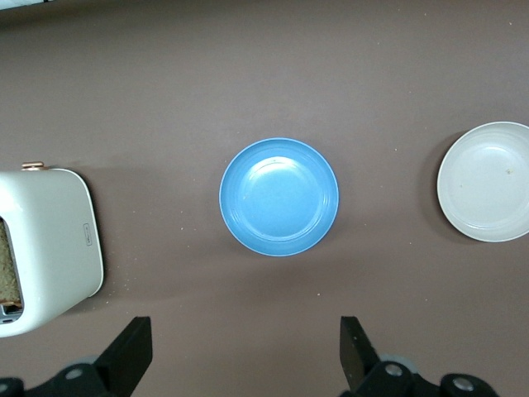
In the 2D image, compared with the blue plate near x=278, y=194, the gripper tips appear lower.
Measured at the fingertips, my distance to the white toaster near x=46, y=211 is 414 mm.
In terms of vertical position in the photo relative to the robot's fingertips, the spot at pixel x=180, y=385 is further down.
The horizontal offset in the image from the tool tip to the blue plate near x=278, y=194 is 28 mm to the right.
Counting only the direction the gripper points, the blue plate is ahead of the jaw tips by 391 mm.
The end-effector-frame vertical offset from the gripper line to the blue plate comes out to 40 mm up.
